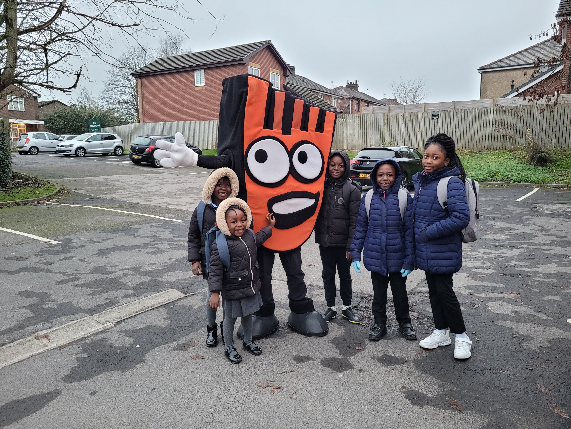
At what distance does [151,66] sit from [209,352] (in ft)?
105

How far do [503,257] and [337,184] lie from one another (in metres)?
3.75

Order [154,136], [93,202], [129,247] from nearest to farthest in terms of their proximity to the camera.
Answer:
[129,247] < [93,202] < [154,136]

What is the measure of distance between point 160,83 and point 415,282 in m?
29.6

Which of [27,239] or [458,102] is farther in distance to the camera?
[458,102]

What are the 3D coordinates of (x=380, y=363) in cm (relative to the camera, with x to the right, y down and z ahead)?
(73, 114, 324)

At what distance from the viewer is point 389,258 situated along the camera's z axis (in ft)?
11.7

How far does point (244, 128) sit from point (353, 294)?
242 cm

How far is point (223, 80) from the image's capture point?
11.8 feet

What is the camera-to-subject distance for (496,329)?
3814 mm

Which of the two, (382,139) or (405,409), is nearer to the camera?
(405,409)

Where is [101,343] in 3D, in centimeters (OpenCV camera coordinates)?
(-155, 109, 356)

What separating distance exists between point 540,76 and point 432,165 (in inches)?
1132

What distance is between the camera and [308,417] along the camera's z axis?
256cm

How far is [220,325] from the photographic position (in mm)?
3834

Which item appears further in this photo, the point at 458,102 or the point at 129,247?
the point at 458,102

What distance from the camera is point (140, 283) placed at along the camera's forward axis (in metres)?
5.13

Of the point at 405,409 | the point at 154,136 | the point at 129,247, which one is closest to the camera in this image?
the point at 405,409

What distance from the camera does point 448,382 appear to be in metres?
2.95

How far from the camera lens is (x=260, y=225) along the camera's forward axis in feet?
11.7

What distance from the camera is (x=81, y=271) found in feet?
18.3

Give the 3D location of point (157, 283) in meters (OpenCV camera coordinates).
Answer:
(-1.56, 0.84, 5.14)

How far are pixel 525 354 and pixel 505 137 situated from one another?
63.6ft
